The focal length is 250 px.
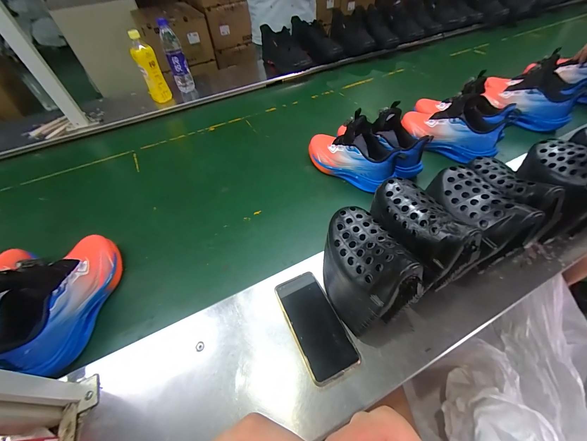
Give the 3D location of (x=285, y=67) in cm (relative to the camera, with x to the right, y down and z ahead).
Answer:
(-3.7, -67.8, 110.9)

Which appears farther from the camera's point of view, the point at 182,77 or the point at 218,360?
the point at 182,77

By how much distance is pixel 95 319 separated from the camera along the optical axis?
1.472ft

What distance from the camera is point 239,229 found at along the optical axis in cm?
57.8

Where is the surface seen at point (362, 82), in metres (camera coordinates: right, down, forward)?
(0.292, -0.586, 1.068)

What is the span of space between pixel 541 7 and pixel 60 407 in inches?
105.77

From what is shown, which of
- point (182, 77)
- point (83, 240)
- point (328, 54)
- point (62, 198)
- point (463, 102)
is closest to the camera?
point (83, 240)

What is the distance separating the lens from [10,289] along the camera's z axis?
37.3cm

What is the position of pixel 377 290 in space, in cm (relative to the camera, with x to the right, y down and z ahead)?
(9.8, 8.1, 29.1)

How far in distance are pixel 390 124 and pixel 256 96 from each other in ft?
2.435

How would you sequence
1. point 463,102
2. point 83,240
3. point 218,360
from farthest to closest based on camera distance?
point 463,102
point 83,240
point 218,360

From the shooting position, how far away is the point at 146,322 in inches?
17.91

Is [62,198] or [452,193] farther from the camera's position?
[62,198]

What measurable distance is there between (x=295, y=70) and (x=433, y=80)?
1.921ft

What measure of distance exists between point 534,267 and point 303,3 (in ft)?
4.810

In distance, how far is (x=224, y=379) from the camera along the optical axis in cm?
36.1

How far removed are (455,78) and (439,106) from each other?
0.462 metres

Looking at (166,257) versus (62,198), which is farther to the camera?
(62,198)

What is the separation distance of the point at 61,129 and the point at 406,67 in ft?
4.817

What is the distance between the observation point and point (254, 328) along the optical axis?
1.311 ft

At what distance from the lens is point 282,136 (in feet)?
2.674

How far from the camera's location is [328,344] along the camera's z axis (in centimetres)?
37.4

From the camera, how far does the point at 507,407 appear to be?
395 millimetres
